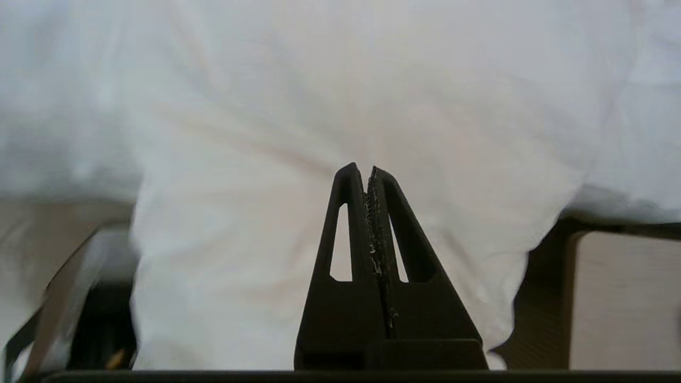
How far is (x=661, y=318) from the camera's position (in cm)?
37.4

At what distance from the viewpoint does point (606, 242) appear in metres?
0.382

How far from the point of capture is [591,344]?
1.214 feet

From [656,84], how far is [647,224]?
182 mm

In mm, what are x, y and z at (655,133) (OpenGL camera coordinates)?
(296, 56, -322)

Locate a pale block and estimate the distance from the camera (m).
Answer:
(622, 298), 0.374 m

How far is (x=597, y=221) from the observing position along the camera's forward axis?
40.7 cm

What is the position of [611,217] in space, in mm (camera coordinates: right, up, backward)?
(311, -28, -393)

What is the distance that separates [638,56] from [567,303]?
0.256 m

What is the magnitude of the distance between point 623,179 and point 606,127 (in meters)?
0.066

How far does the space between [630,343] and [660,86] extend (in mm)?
269

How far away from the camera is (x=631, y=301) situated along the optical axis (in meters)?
0.374

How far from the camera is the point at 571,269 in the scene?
382 millimetres

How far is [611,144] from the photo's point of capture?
12.71 inches

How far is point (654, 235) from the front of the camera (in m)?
0.388
